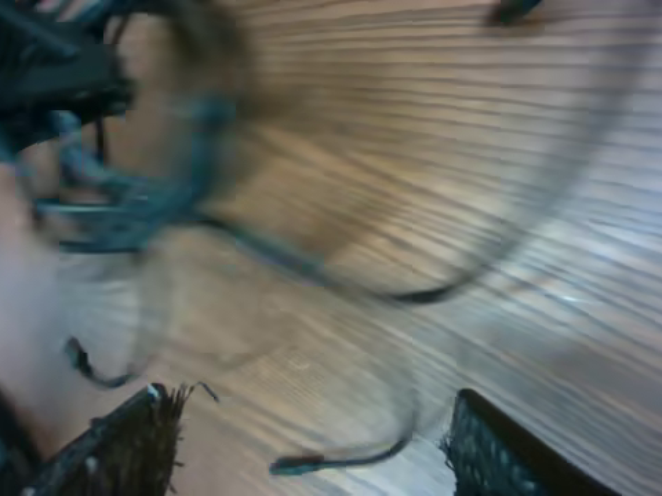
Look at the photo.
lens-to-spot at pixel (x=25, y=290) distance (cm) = 48.0
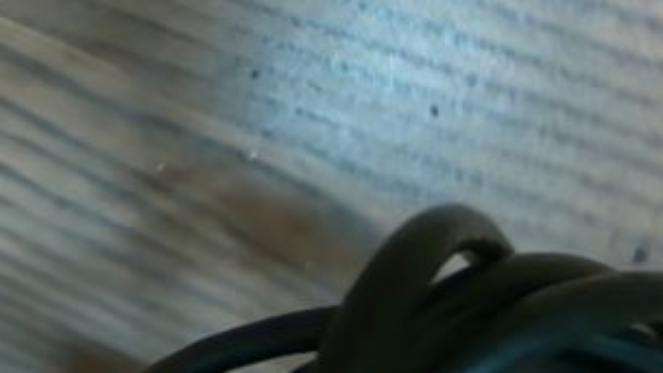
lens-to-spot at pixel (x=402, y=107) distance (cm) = 15.3
